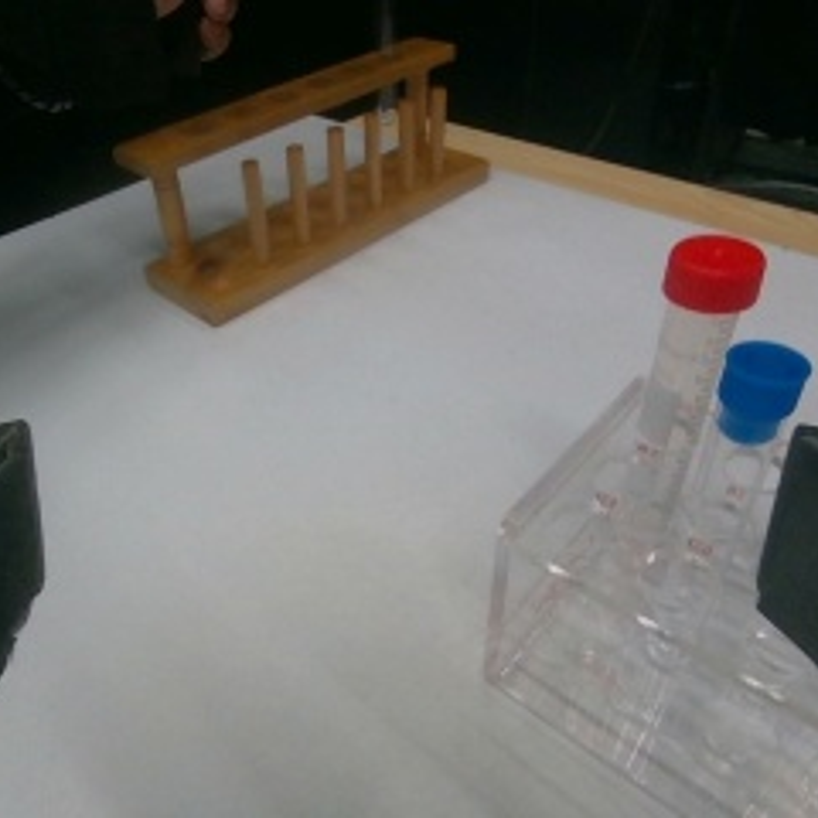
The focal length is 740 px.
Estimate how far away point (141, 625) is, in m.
0.258
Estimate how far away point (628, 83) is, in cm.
145.7
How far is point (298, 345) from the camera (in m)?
0.380
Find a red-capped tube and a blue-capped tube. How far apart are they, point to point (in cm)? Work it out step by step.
Red-capped tube: at (710, 284), depth ≈ 17.0 cm
Blue-capped tube: at (765, 390), depth ≈ 15.5 cm
Offset across the image ≈ 2.5 cm
Depth offset = 17.0 − 15.5 = 1.5 cm
Total distance = √(offset across the image² + depth offset²) = √(2.5² + 1.5²) = 2.9 cm
